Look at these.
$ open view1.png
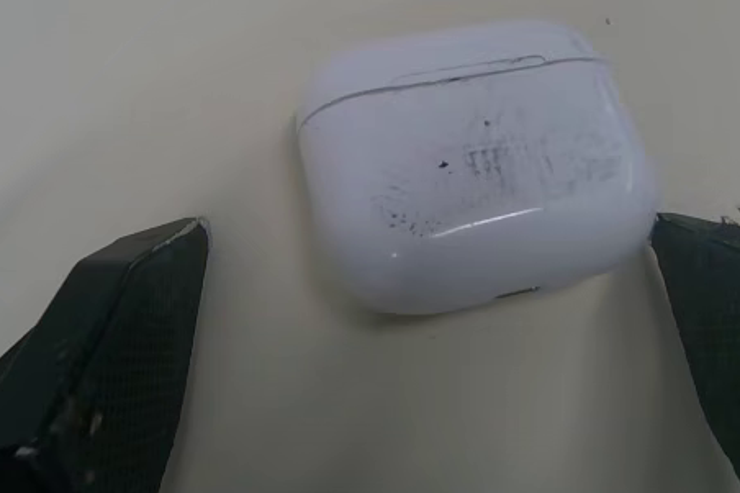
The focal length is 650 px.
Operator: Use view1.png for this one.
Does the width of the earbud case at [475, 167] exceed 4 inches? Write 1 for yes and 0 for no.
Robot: 0
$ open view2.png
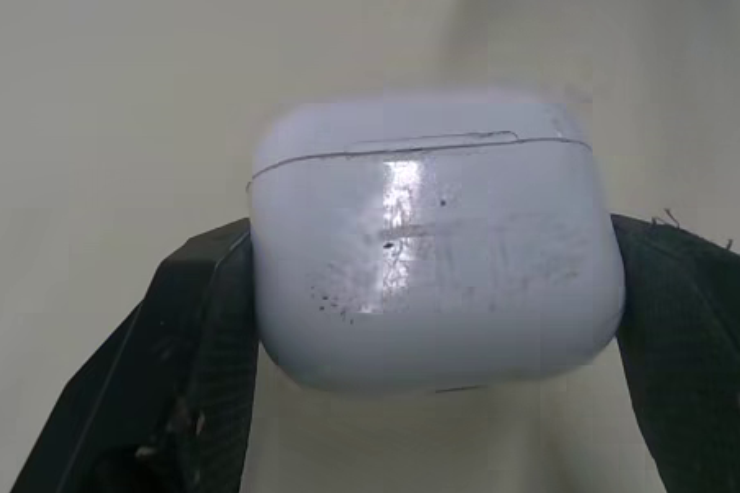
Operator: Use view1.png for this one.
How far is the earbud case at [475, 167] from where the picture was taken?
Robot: 3.4 inches
